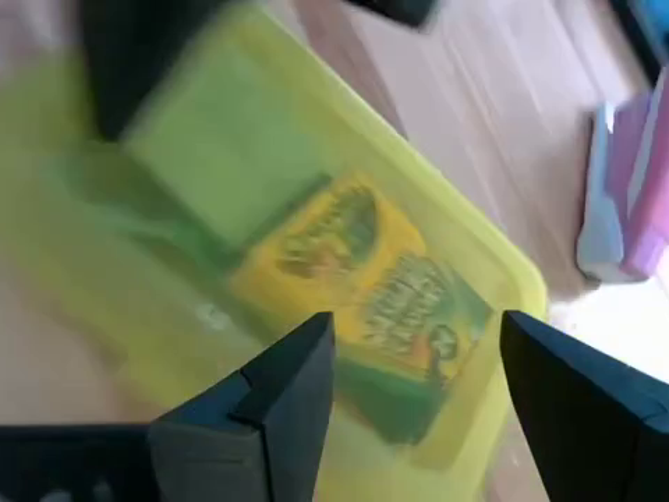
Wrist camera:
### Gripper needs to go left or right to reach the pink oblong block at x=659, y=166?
Right

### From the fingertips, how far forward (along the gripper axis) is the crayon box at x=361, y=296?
4.3 in

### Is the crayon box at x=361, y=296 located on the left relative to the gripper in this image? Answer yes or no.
Yes

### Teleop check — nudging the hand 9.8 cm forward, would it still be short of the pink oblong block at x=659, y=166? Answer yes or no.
Yes

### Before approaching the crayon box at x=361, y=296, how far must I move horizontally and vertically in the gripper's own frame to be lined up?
Left: 0.8 in, down: 1.8 in

